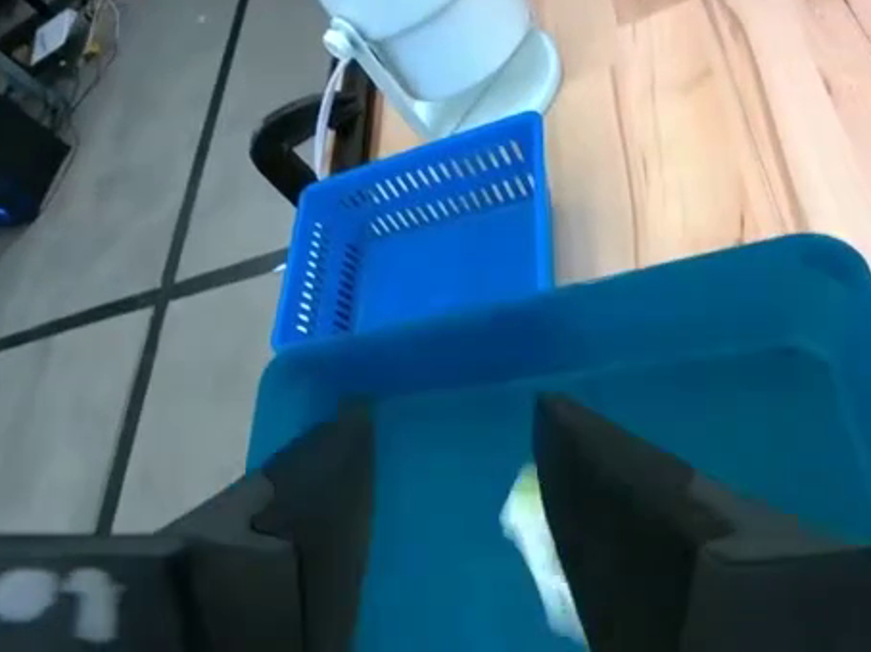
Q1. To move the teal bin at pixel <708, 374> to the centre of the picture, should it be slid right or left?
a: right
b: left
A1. b

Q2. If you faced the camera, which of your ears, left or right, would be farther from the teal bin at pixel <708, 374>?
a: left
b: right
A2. b

